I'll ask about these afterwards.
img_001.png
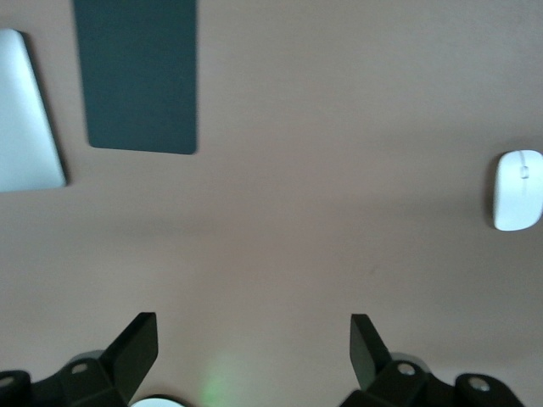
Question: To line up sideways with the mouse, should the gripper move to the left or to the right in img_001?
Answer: right

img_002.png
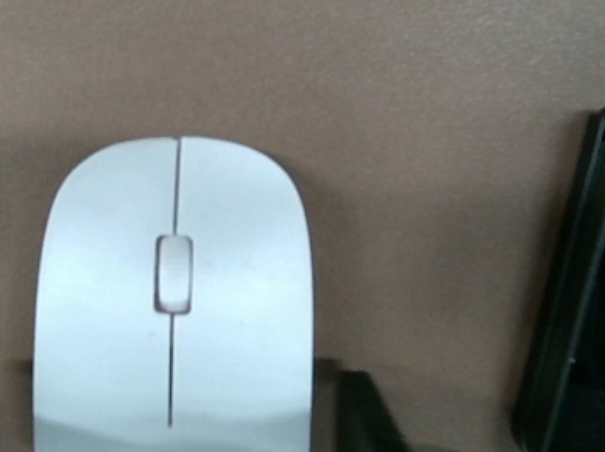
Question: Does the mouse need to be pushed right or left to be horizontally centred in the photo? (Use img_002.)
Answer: right

